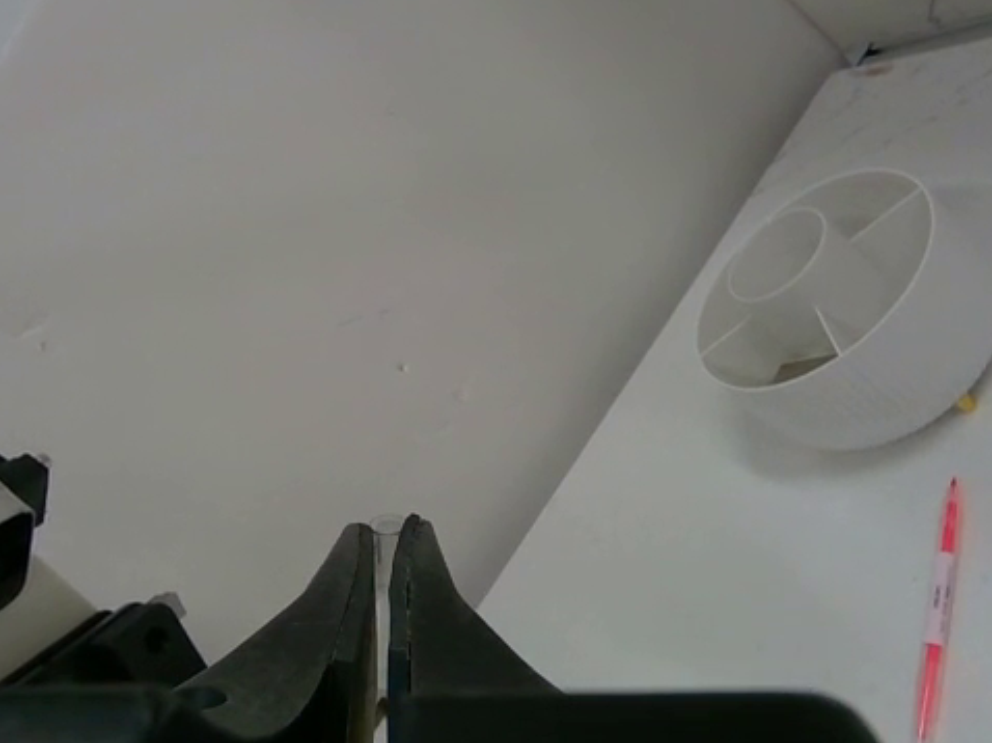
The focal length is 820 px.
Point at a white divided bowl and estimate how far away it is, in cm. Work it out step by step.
Pixel: (876, 397)
Opposite edges: (759, 222), (947, 410)
Span in the image = √((947 - 759)² + (410 - 222)²) = 266 px
Physical span ≈ 14.4 cm
Distance = focal length · physical span / span in the image = 820 · 14.4 / 266 = 44.4 cm
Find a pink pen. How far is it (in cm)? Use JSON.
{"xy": [937, 615], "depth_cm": 39.8}
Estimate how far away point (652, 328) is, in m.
0.763
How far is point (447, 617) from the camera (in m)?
0.096
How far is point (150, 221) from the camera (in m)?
0.635
